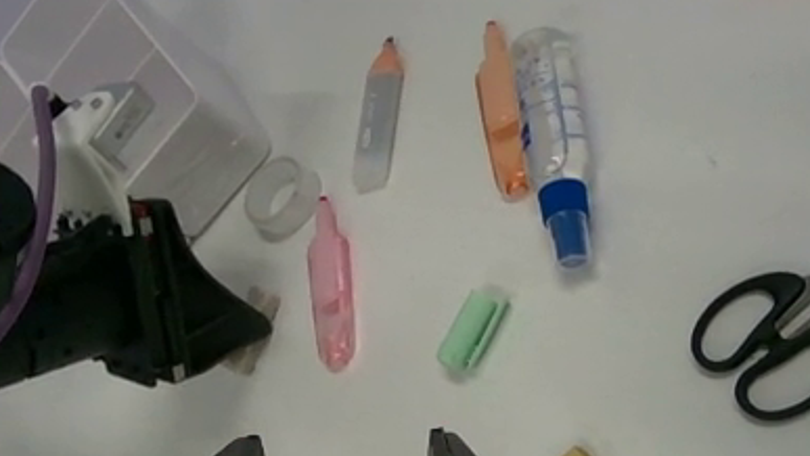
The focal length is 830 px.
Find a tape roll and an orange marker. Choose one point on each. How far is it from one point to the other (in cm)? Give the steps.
Tape roll: pixel (283, 191), depth ≈ 55.2 cm
Orange marker: pixel (499, 97), depth ≈ 44.2 cm
Offset across the image ≈ 13.1 cm
Depth offset = 55.2 - 44.2 = 11.0 cm
Distance = √(offset across the image² + depth offset²) = √(13.1² + 11.0²) = 17.1 cm
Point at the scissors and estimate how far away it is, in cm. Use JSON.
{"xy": [796, 293], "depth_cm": 32.4}
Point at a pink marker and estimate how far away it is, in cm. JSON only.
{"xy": [331, 254], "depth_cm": 49.1}
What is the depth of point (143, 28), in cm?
53.9
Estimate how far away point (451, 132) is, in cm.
47.3
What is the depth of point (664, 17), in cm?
40.3
